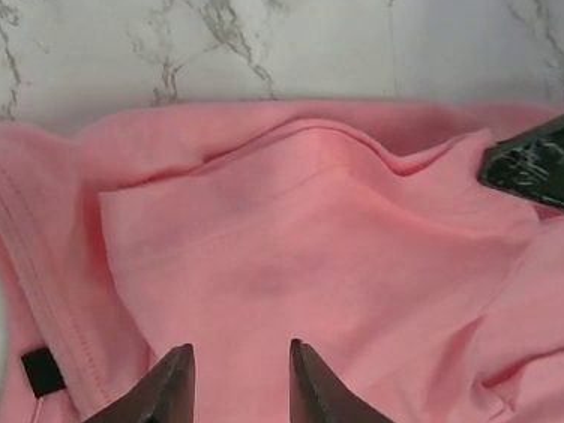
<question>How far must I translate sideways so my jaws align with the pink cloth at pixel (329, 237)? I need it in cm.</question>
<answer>right by 3.4 centimeters</answer>
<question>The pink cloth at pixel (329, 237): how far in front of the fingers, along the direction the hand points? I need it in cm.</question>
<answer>7.8 centimeters</answer>
